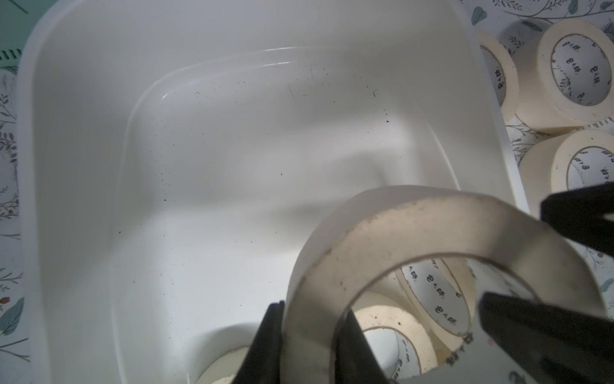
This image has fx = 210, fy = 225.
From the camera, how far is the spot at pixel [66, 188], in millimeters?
140 millimetres.

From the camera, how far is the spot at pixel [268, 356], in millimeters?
65 millimetres.

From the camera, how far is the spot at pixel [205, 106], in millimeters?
229 millimetres.

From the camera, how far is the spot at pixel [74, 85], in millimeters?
151 millimetres.

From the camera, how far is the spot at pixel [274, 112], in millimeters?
236 millimetres.

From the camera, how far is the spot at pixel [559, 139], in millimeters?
248 millimetres.

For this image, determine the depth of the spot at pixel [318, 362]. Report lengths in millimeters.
73 millimetres.

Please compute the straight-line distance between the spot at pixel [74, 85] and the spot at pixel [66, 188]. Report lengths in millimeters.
69 millimetres.

